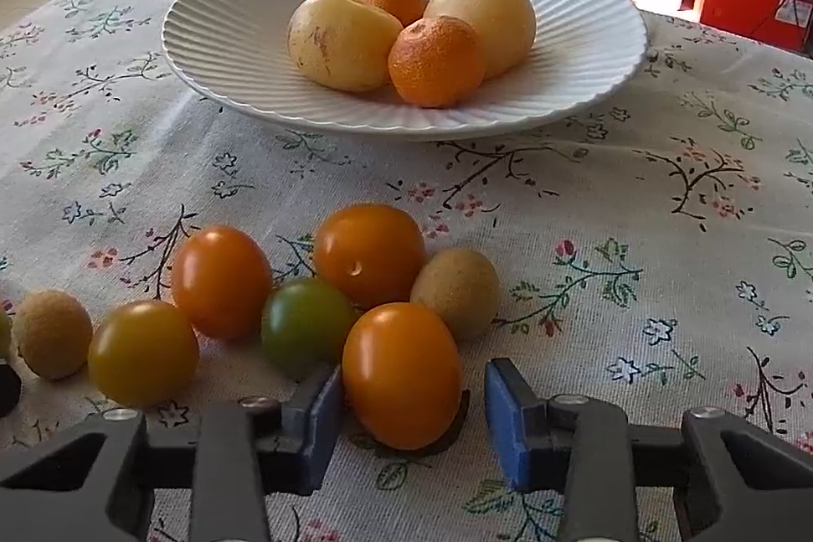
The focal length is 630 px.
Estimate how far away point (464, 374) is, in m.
0.168
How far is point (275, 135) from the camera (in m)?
0.244
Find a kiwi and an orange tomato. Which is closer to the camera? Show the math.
Kiwi: at (456, 291), depth ≈ 16.9 cm
Orange tomato: at (402, 375), depth ≈ 14.4 cm
Compare the depths: 14.4 < 16.9
Closer to the camera: orange tomato
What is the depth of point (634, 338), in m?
0.172
